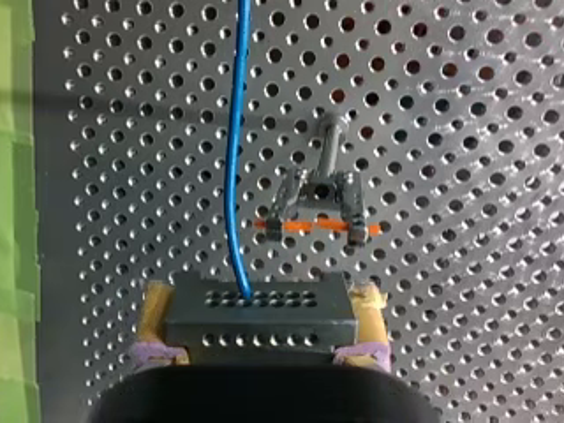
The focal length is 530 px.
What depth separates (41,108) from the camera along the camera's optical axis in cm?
34.8

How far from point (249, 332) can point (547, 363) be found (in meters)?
0.326

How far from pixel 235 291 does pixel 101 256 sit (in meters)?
0.286

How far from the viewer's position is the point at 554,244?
1.113 ft

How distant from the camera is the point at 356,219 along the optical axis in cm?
17.9

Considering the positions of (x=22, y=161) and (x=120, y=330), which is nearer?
(x=22, y=161)

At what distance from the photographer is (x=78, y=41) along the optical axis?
330 mm

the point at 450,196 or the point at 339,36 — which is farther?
the point at 450,196

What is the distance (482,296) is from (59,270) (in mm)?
301

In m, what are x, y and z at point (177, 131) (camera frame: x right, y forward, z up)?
(-0.068, 0.341, 0.052)

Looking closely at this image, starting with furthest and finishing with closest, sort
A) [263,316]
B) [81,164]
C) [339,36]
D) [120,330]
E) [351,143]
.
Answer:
[120,330], [81,164], [351,143], [339,36], [263,316]

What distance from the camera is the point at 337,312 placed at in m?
0.115

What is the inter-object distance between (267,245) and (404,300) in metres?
0.101

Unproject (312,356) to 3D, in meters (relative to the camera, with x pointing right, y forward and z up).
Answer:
(0.007, 0.114, -0.031)

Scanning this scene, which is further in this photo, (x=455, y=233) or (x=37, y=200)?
(x=37, y=200)

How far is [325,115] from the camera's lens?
32.7 centimetres

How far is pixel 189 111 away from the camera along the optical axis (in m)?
0.336

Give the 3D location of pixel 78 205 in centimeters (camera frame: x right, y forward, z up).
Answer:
(-14.4, 37.0, 0.4)

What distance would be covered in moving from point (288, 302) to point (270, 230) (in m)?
0.060

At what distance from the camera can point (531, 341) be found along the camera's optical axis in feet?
1.195

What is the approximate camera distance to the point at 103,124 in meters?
0.347

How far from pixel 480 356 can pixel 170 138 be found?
25.8cm

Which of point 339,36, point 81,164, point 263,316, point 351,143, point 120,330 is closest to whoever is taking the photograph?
point 263,316
